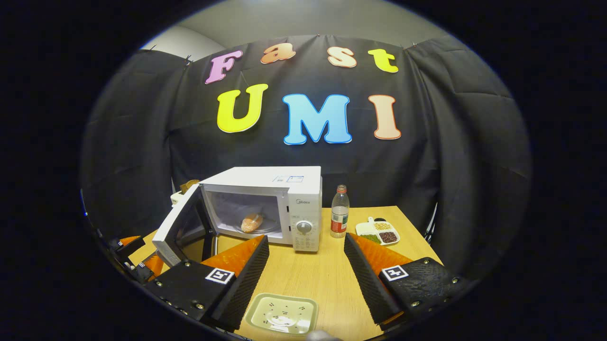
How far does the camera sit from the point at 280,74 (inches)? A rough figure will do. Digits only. 30
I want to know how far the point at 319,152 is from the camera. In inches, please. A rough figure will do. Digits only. 34
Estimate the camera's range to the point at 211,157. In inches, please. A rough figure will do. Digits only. 29
